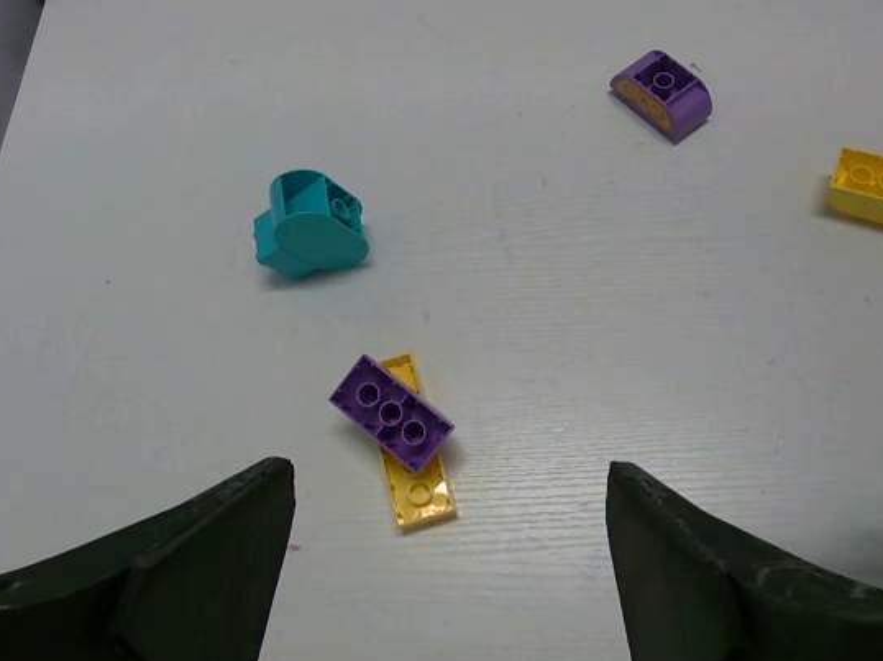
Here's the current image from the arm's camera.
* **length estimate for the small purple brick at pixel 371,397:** 2.5 inches
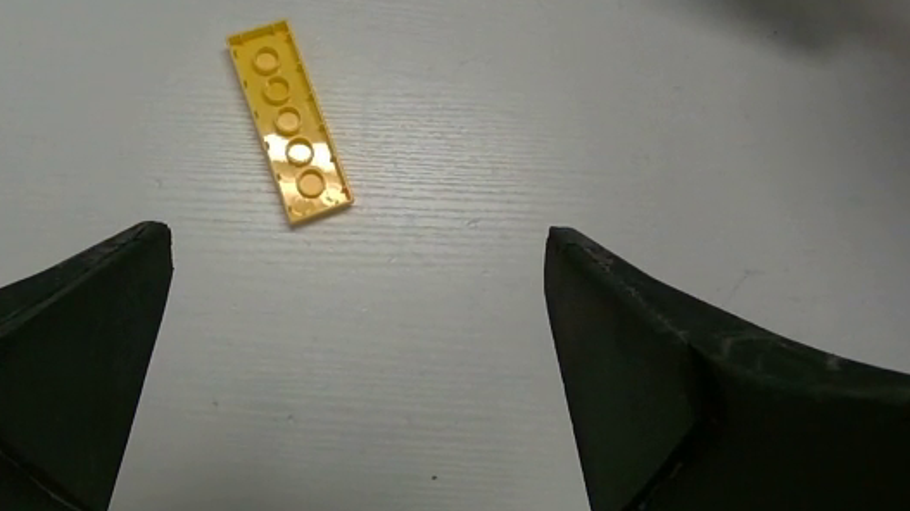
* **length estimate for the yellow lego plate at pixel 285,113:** 3.8 inches
